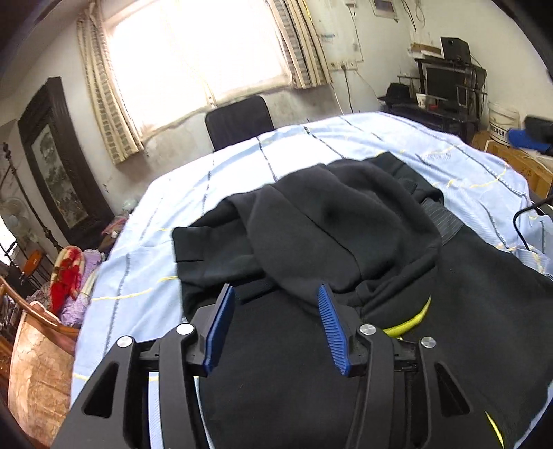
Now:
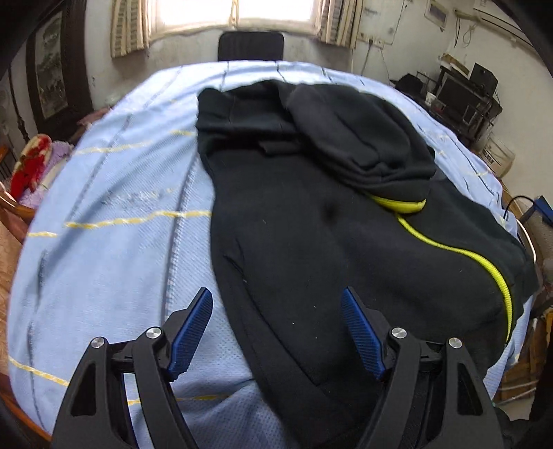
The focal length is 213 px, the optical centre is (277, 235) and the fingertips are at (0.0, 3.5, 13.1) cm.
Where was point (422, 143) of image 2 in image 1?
[420, 205]
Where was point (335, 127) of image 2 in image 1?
[302, 243]
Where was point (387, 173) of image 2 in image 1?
[370, 297]
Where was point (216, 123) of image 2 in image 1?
[189, 275]
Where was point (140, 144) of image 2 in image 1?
[141, 292]
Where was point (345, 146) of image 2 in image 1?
[315, 271]
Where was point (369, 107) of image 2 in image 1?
[342, 191]
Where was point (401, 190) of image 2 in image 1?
[392, 311]
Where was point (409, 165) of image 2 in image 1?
[405, 258]
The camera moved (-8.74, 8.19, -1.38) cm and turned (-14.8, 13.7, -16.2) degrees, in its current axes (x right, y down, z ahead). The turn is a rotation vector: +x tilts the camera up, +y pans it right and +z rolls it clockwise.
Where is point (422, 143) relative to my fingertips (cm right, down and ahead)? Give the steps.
Match in image 1: (420, 205)
Lens distortion: too large to triangulate
Depth by eye ≈ 22.0 cm
Right of the camera ≈ 19.8 cm
Down from the camera ≈ -12.4 cm
Offset = (right, down, depth) − fingertips = (19.8, -12.4, 22.0) − (0.0, 3.5, 13.1) = (19.8, -15.9, 8.9) cm
Would the fingertips close on that exact spot? no
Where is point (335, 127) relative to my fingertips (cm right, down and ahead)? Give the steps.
Match in image 1: (302, 243)
Lens distortion: too large to triangulate
Depth by eye ≈ 22.5 cm
Right of the camera ≈ 7.0 cm
Down from the camera ≈ -12.8 cm
Offset = (right, down, depth) − fingertips = (7.0, -12.8, 22.5) − (0.0, 3.5, 13.1) = (7.0, -16.3, 9.4) cm
Would the fingertips close on that exact spot? no
